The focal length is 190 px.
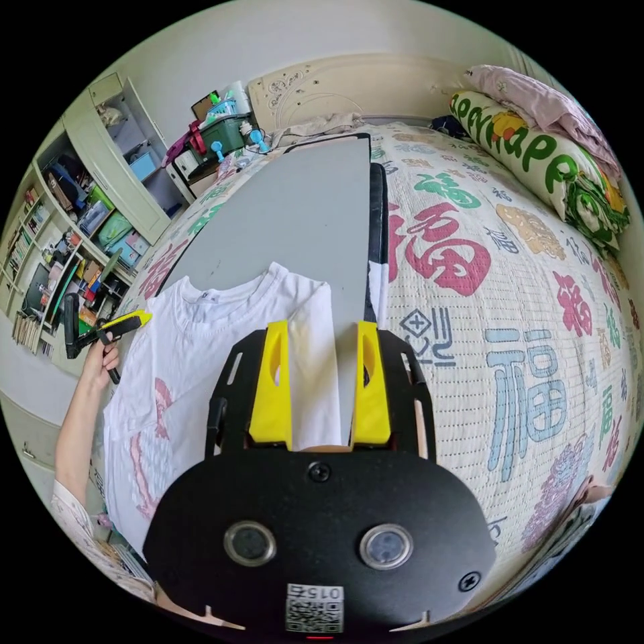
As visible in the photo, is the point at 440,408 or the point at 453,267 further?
the point at 453,267

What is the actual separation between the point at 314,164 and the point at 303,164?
3.69 inches

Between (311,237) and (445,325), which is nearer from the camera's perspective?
(445,325)

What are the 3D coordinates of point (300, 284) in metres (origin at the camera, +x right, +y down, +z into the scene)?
(-0.044, -0.090, 0.373)

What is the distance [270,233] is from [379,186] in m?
0.410

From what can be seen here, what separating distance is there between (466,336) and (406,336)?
0.391ft

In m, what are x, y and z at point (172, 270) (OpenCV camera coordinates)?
(-0.636, -0.249, 0.637)

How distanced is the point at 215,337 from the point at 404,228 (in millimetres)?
535

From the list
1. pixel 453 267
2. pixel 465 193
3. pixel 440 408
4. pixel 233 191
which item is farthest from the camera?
pixel 233 191

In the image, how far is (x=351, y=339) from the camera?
30.4 centimetres

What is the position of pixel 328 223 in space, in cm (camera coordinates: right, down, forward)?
(1.5, -28.7, 47.0)

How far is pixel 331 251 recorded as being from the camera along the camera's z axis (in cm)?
41.4

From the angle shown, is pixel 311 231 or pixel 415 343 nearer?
pixel 415 343

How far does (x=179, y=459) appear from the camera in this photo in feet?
0.919

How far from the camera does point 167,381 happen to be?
0.376m

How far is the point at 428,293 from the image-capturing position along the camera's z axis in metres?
0.339

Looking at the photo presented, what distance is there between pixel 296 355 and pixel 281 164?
1259mm

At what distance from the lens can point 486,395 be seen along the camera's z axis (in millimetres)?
237

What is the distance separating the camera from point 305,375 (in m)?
0.302

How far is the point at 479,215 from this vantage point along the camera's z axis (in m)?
0.415

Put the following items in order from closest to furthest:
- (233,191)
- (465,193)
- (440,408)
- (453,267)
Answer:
(440,408), (453,267), (465,193), (233,191)

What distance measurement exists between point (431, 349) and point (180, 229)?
1.453 metres

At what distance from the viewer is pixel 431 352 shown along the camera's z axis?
0.955 ft
